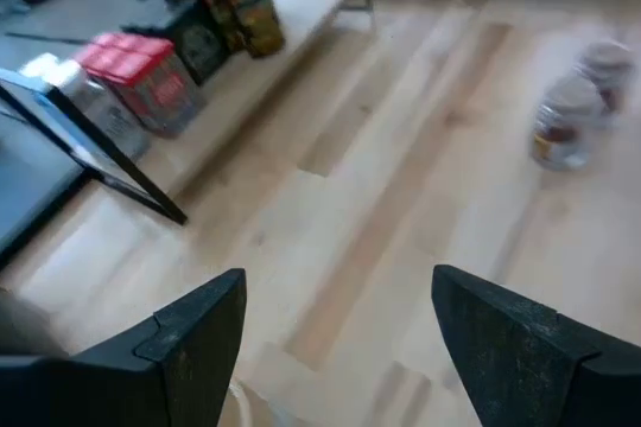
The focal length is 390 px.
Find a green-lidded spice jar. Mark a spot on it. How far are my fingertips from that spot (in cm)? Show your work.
Where the fingertips would meet: pixel (335, 283), depth ≈ 11.0 cm
Green-lidded spice jar: pixel (572, 102), depth ≈ 26.6 cm
Forward = object depth - fingertip depth = 26.6 - 11.0 = 15.6 cm
Right of the fingertips ≈ 18.1 cm
Down from the fingertips ≈ -9.9 cm
Total distance = √(forward² + right² + down²) = √(15.6² + 18.1² + (-9.9)²) = 25.9 cm
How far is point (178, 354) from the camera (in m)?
0.064
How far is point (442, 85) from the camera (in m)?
0.403
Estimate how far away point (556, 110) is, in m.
0.272
